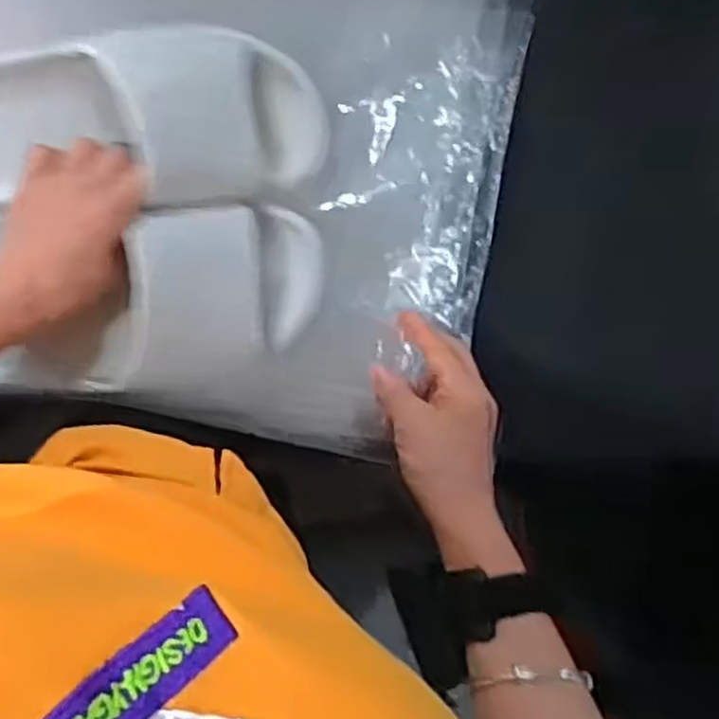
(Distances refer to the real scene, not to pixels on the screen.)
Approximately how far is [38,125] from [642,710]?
116.8 centimetres

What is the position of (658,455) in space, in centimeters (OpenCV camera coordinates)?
(38.9, 12.2, 119.5)

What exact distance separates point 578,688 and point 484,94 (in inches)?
13.79

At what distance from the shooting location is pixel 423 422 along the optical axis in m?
0.487

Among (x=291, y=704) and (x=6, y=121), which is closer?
(x=291, y=704)

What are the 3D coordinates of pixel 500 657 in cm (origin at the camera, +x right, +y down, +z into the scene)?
(6.4, 15.1, 43.3)

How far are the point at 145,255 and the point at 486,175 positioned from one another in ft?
0.813

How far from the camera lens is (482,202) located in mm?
529

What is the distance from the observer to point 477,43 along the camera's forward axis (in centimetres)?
51.0

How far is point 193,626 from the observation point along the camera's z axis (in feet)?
0.609

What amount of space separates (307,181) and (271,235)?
0.048 meters

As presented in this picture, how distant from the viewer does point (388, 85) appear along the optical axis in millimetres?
503

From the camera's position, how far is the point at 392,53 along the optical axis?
1.636ft

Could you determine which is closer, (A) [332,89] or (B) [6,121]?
(B) [6,121]

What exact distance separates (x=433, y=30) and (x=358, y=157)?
0.095 meters

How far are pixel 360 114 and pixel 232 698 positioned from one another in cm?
40.3

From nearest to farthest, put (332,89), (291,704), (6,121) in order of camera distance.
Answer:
(291,704)
(6,121)
(332,89)

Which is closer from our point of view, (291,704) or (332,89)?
(291,704)

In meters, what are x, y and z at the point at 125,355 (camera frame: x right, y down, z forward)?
(-0.134, -0.003, 0.407)

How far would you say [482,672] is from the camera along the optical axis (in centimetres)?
43.4

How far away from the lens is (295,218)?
478mm

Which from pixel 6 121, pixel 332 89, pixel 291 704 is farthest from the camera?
pixel 332 89

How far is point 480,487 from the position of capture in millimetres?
473
